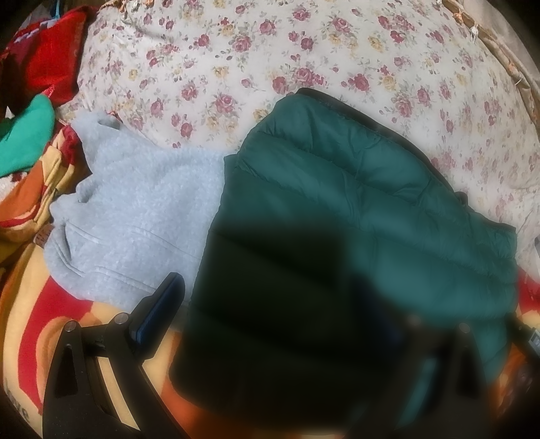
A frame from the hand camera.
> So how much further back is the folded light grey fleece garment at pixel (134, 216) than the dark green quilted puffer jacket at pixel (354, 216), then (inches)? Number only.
1.4
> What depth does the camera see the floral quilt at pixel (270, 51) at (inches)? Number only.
8.6
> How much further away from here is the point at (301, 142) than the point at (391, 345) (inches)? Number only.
3.0
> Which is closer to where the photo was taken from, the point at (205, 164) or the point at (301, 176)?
point at (301, 176)
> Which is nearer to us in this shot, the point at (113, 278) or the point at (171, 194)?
point at (113, 278)
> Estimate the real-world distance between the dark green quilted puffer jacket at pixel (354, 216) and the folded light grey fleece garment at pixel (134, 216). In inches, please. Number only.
7.2
